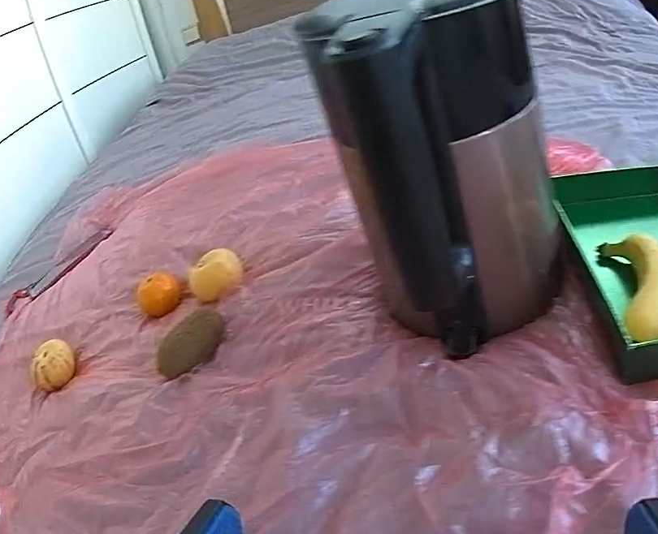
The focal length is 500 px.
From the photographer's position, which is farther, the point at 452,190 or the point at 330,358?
the point at 330,358

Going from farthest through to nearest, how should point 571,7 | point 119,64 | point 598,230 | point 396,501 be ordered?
point 119,64
point 571,7
point 598,230
point 396,501

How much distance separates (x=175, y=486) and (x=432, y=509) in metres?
0.174

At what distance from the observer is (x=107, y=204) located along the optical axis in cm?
81.6

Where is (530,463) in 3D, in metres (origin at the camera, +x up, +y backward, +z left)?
(-0.097, -0.219, -0.099)

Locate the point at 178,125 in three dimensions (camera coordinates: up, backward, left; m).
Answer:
(0.347, -1.138, 0.369)

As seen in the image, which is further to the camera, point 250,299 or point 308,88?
point 308,88

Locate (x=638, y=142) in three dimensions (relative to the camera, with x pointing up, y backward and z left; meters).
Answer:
(0.161, -0.485, -0.343)

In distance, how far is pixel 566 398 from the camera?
249 mm

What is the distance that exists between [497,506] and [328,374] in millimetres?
155

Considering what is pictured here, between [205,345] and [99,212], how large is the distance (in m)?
0.527

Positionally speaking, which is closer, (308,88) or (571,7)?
(308,88)

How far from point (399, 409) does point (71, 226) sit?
28.58 inches

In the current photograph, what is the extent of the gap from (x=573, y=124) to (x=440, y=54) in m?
0.427

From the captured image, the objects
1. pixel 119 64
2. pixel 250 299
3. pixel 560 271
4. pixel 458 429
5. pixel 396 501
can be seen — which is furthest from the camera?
pixel 119 64

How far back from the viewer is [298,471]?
0.275 meters

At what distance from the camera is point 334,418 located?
11.81 inches

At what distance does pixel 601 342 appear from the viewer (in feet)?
0.928

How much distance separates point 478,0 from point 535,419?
223 mm

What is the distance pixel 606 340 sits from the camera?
10.90 inches

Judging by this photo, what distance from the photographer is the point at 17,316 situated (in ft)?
1.975

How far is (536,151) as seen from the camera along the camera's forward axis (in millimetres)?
285

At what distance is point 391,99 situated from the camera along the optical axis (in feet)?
0.624
